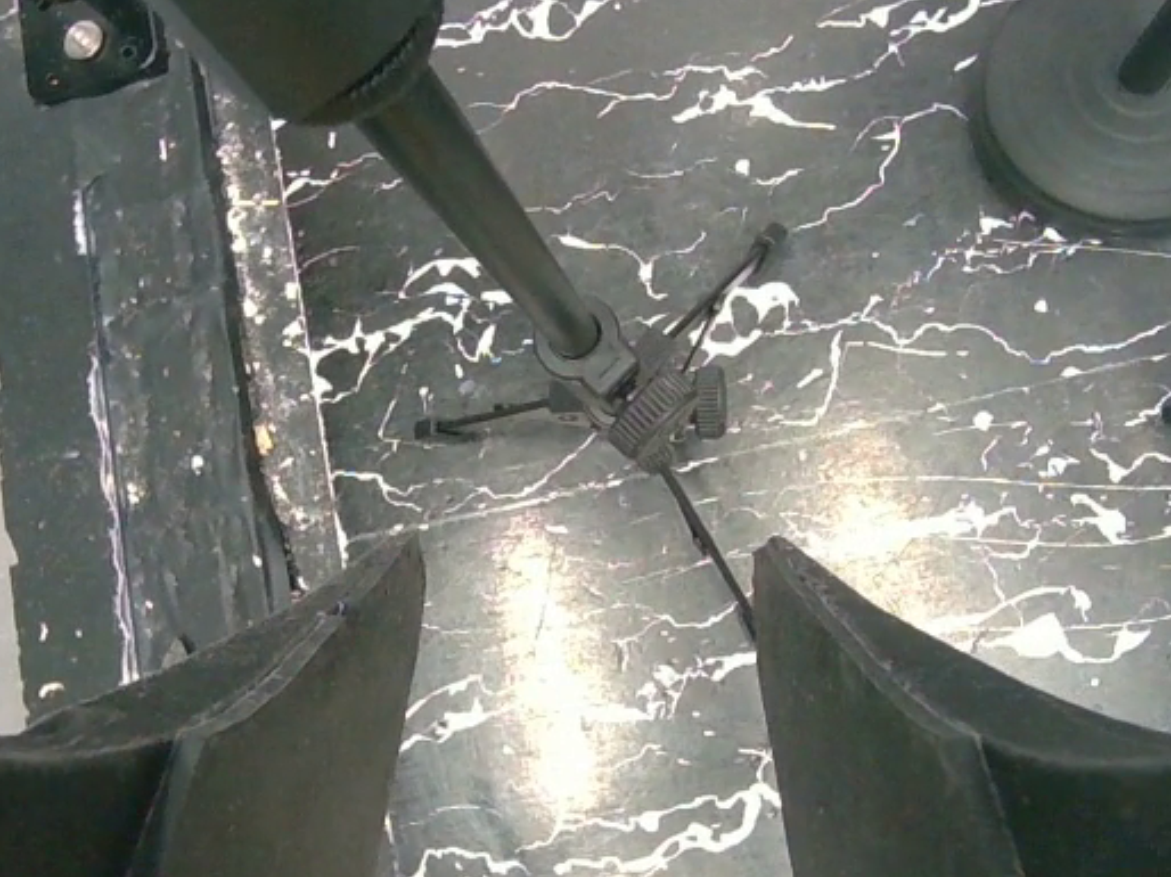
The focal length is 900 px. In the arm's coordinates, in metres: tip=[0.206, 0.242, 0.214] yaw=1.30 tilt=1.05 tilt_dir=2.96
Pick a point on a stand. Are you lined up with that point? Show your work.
Stand: at (1135, 87)
Going straight down, the gripper lands at: (675, 584)
Gap right in the image ≈ 0.171 m
Gap up in the image ≈ 0.174 m
Image right, in the arm's axes = (cos(yaw), sin(yaw)) = (cos(1.30), sin(1.30)) = (0.267, 0.964)
Image up, in the arm's axes = (-sin(yaw), cos(yaw)) = (-0.964, 0.267)
Move = gap right * image right + gap up * image up = 0.171 * (0.267, 0.964) + 0.174 * (-0.964, 0.267) = (-0.122, 0.211) m
Target = tip + move = (0.206, 0.242) + (-0.122, 0.211) = (0.084, 0.453) m
Length of the move = sqrt((-0.122)^2 + 0.211^2) = 0.244 m
Lined up (within 0.02 m)? 0.244 >= 0.02, so no
